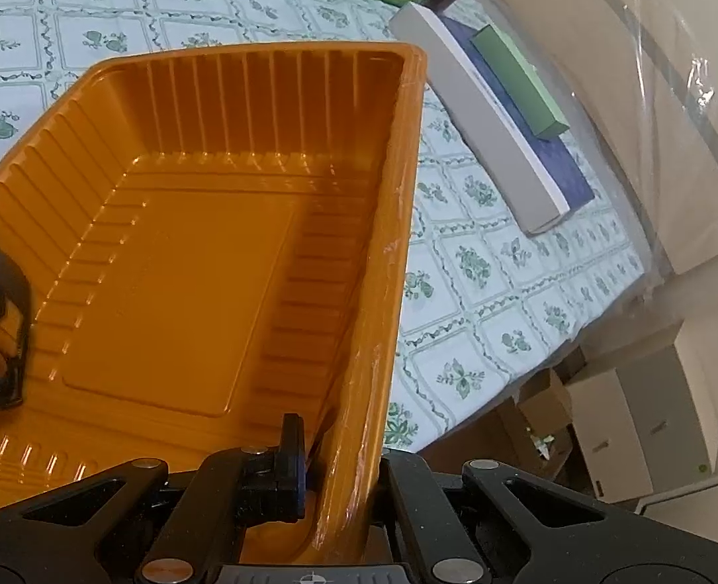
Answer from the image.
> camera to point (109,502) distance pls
6.7 cm.
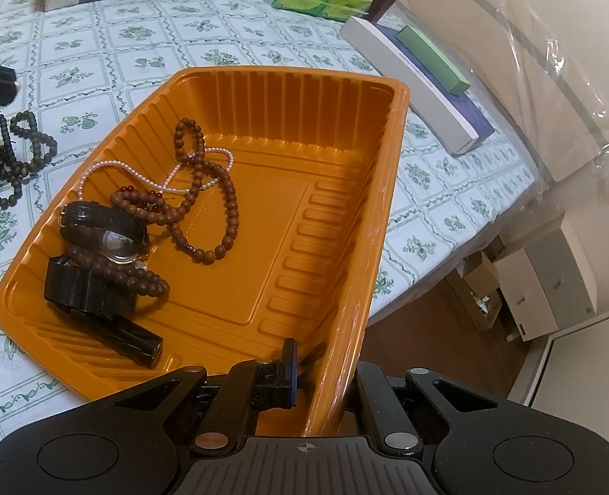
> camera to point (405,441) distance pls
5.1 cm.
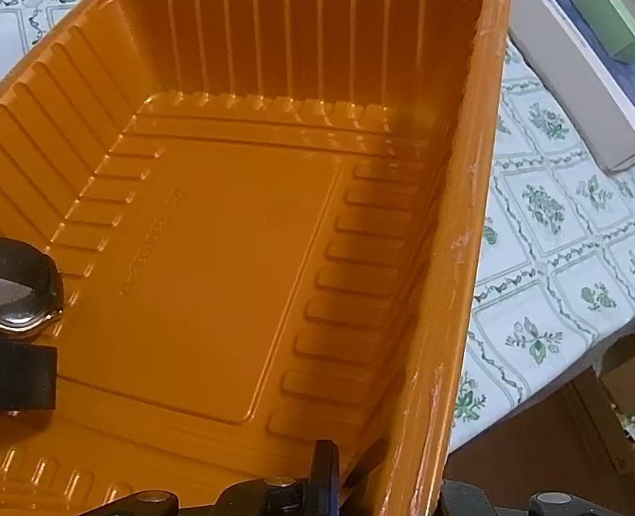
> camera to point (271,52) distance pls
26.7 cm.
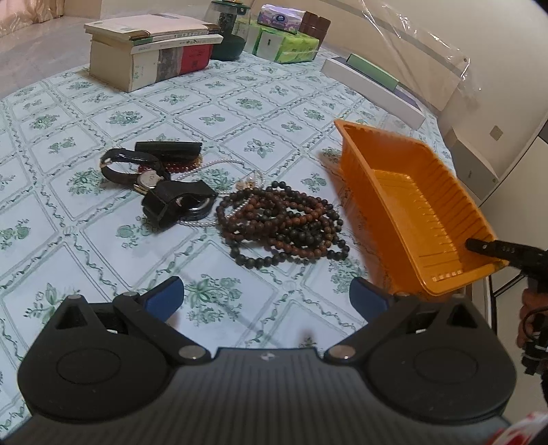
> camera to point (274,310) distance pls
19.0 cm.
